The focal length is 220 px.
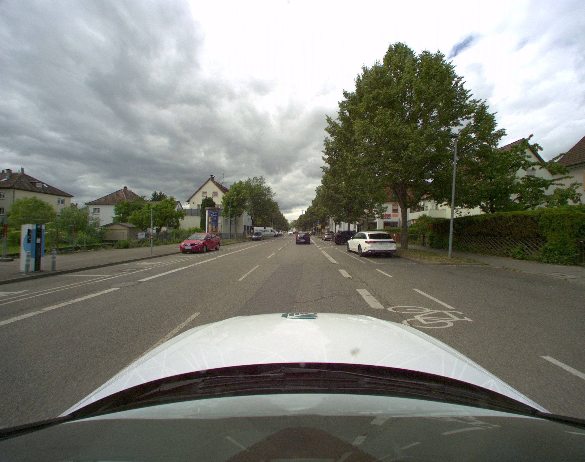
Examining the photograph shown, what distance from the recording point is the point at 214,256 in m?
13.9

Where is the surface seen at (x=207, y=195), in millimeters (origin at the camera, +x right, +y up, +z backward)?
(-16784, 6481, -41376)

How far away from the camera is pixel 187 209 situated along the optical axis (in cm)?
3777

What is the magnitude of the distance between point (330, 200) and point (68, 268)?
2472cm

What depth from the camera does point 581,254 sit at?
823 cm

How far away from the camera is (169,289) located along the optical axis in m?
5.99

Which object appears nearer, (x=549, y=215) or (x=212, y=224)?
(x=549, y=215)

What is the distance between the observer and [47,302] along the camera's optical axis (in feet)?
16.0

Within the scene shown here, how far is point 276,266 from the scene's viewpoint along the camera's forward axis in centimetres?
944

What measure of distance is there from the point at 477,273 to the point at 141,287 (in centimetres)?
1076

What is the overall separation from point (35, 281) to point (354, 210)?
26.9 m

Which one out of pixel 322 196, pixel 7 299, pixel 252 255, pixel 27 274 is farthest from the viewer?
pixel 322 196

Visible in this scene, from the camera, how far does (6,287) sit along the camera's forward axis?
6135 millimetres

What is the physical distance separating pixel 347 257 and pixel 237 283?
23.6 ft

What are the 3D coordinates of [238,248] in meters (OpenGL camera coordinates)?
(-5.31, -1.70, -20.04)

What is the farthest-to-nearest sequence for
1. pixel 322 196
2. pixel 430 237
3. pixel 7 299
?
pixel 322 196 > pixel 430 237 > pixel 7 299

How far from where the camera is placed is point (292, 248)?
19.7 meters

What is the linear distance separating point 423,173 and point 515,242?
18.2 ft

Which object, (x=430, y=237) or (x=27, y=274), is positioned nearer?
(x=27, y=274)

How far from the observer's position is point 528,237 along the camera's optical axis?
383 inches

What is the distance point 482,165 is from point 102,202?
56.9 m

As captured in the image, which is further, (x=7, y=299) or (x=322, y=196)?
(x=322, y=196)

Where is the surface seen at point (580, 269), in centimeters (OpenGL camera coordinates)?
(971, -133, -750)
